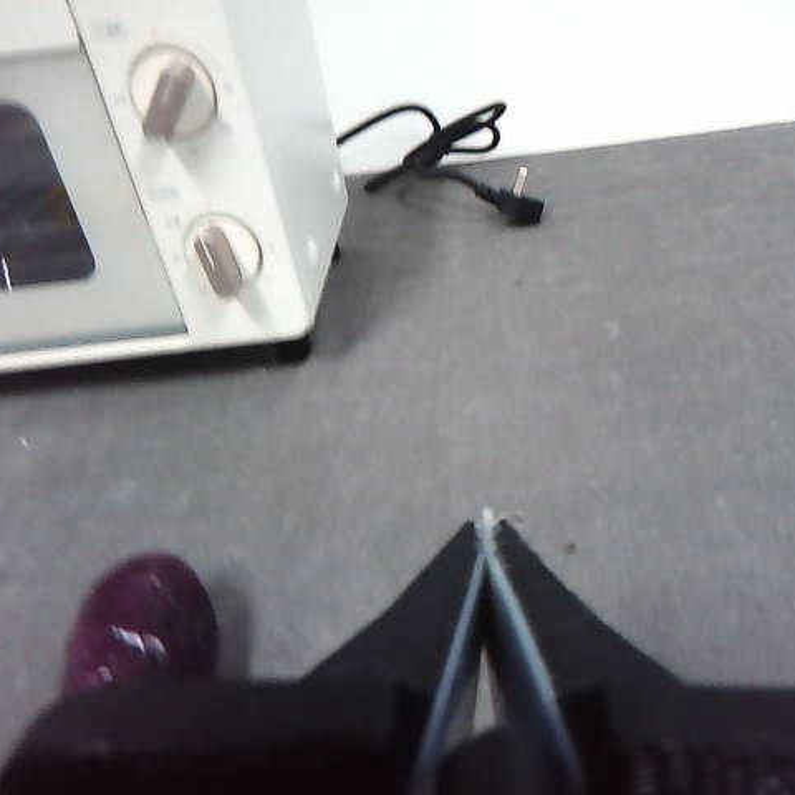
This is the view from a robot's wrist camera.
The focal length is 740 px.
How far must the fingertips go to be at the eggplant? Answer: 157 millimeters, roughly.
